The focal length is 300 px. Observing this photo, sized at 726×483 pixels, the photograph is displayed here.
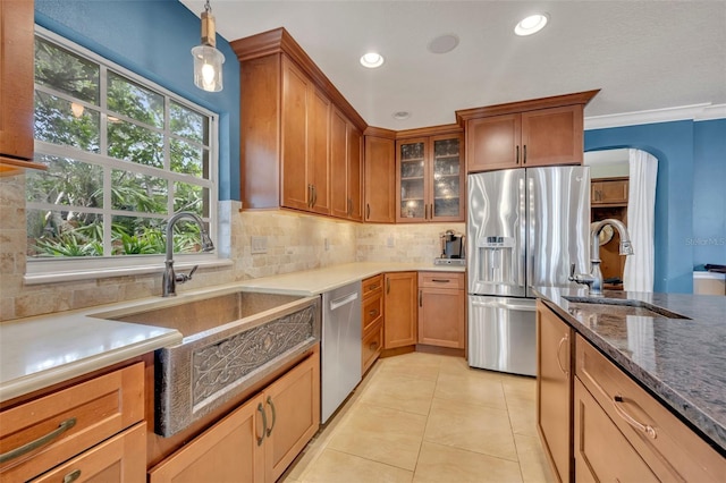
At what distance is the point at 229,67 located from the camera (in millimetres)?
1919

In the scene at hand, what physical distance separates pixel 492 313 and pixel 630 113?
95.1 inches

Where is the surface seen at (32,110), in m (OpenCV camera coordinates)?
(-0.90, -0.36, 0.81)

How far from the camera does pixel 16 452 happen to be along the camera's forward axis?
547mm

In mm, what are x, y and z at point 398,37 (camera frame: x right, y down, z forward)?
(217, -1234, 1801)

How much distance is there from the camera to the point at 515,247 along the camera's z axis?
8.39 ft

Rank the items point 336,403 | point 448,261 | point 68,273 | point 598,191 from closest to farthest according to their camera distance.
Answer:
1. point 68,273
2. point 336,403
3. point 448,261
4. point 598,191

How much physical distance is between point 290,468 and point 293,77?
90.8 inches

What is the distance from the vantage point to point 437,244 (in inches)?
138

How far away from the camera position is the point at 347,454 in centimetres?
161

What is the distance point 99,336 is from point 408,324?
8.35ft

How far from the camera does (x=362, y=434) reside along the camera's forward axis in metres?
1.77

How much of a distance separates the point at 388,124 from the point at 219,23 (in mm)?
1847

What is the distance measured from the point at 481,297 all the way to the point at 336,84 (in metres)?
2.20

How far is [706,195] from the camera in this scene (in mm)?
2945

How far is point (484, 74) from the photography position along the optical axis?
2.20 meters

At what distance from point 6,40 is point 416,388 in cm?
265

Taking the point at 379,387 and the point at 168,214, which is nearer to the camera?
the point at 168,214

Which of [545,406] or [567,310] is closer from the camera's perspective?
[567,310]

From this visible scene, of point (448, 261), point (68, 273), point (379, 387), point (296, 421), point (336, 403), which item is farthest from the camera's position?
point (448, 261)

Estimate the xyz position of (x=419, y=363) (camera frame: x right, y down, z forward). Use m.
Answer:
(0.53, 1.16, 2.81)

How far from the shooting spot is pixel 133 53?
1.38m

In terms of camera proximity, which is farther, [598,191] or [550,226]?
[598,191]
